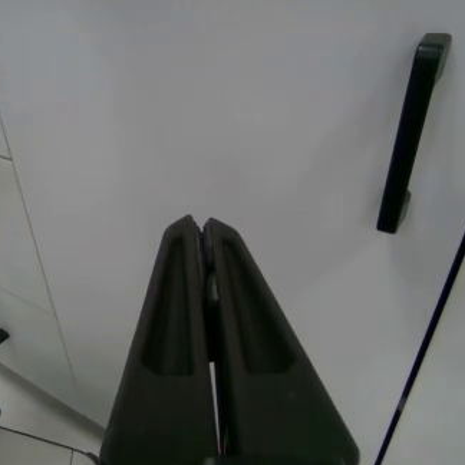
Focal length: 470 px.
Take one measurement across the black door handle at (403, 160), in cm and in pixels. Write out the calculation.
Real size ≈ 10.0 cm
Opposite edges: (384, 232), (437, 33)
Apparent size = √((437 − 384)² + (232 − 33)²) = 206 px
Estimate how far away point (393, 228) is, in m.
0.256
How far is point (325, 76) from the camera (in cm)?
25.3
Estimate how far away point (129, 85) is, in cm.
33.1
